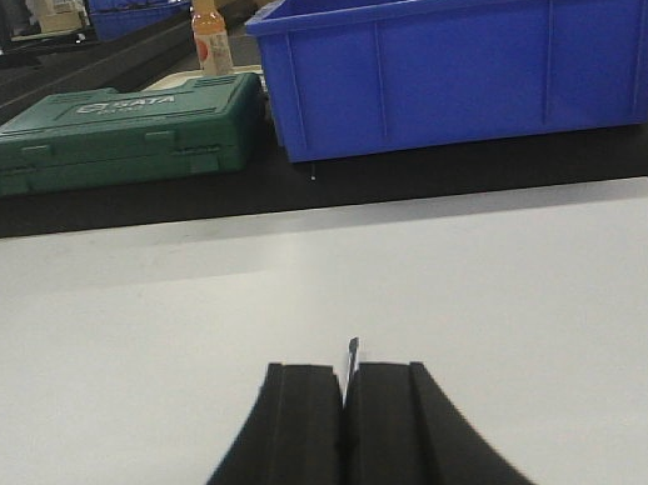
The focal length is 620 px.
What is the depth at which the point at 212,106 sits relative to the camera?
2.644 feet

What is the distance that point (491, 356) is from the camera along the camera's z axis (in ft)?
1.49

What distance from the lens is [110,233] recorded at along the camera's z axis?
0.77m

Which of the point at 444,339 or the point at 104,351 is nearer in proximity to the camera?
the point at 444,339

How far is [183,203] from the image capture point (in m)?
0.78

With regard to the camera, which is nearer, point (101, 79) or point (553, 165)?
point (553, 165)

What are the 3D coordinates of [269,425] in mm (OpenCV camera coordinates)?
(-8, 28, 95)

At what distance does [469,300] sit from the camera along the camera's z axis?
0.52 metres

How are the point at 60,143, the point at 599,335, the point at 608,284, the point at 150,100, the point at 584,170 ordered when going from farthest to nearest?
1. the point at 150,100
2. the point at 60,143
3. the point at 584,170
4. the point at 608,284
5. the point at 599,335

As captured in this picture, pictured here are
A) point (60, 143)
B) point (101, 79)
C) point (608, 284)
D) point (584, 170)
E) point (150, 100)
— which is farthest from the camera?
point (101, 79)

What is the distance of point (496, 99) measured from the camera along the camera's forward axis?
72.6 centimetres

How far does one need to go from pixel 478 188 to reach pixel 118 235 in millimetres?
433

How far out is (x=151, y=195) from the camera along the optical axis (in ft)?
2.61

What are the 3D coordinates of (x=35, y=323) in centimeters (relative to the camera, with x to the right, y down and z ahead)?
(-27.1, 7.6, 59.7)

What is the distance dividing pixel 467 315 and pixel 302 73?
1.213ft

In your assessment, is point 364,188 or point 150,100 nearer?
point 364,188

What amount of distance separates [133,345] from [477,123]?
464 mm

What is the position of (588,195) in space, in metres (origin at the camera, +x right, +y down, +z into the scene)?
(0.288, -0.051, 0.670)

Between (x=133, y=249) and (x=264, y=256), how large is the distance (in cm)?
16.7

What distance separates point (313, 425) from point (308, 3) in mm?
987

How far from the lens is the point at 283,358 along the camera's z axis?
0.49 metres

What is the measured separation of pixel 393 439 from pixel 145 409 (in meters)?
0.40

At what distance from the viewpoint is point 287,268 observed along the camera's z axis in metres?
0.62
